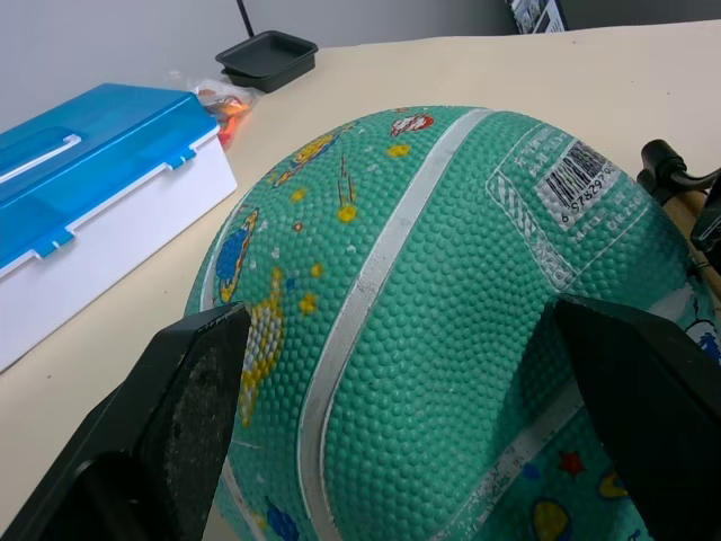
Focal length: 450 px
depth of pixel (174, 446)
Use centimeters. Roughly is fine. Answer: Looks like 6 centimetres.
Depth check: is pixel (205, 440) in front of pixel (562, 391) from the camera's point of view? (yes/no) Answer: yes
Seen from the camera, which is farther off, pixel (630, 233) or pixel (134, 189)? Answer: Pixel (134, 189) sits farther back.
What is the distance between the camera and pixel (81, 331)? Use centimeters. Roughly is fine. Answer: About 36 centimetres from the camera.
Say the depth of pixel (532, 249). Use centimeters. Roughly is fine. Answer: 10 centimetres, roughly.
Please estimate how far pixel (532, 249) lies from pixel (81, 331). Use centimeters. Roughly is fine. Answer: They're about 37 centimetres apart.
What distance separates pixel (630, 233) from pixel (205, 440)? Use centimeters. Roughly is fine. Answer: approx 10 centimetres
